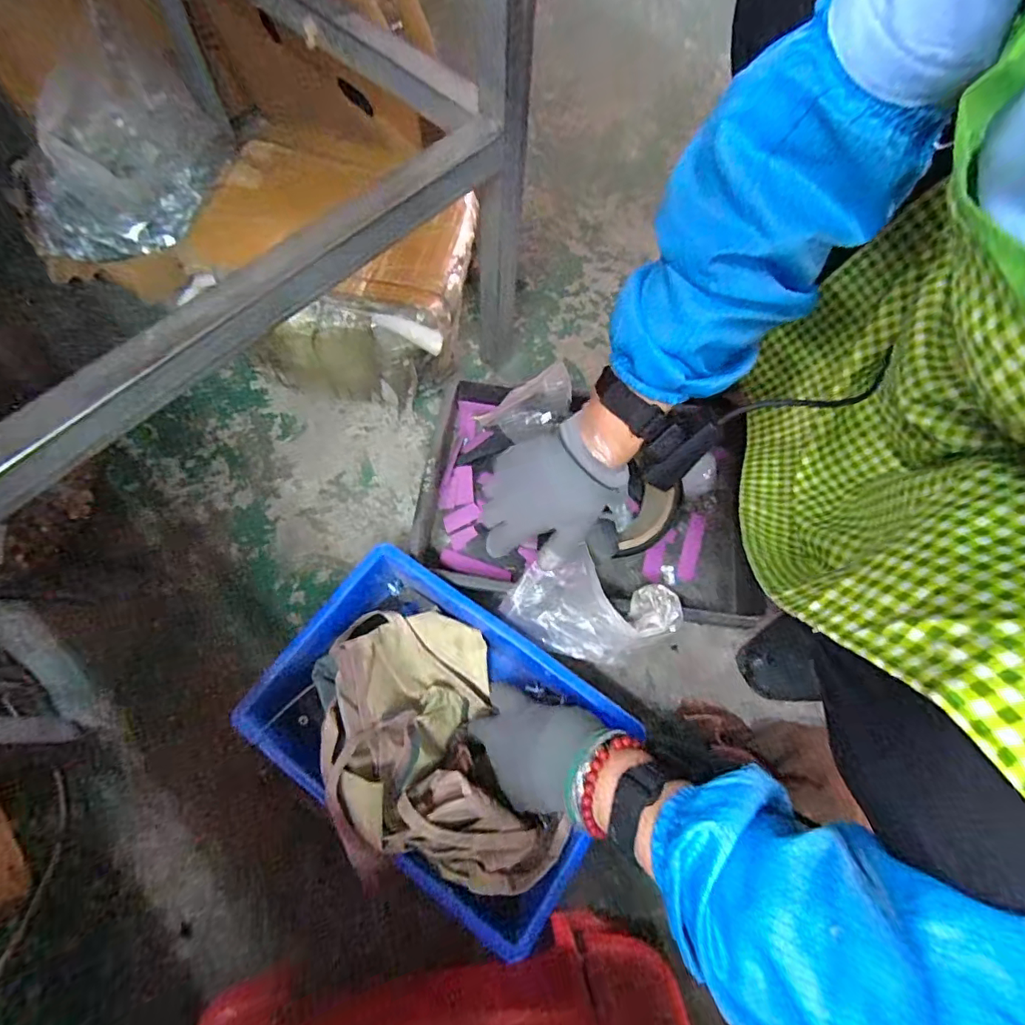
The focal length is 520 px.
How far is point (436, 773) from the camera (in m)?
0.400
